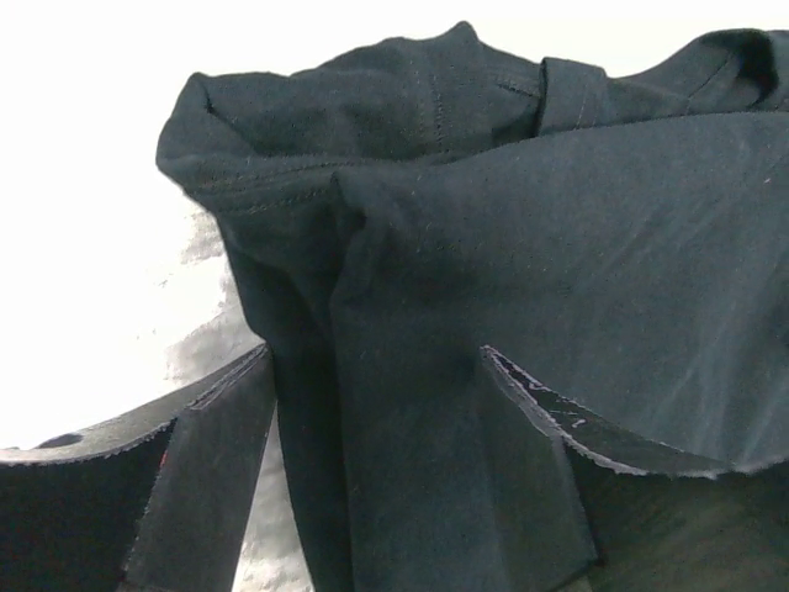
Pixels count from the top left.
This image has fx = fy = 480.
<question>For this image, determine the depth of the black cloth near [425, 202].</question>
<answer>About 0.129 metres</answer>
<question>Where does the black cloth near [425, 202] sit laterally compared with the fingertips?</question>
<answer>Right by 0.014 metres</answer>
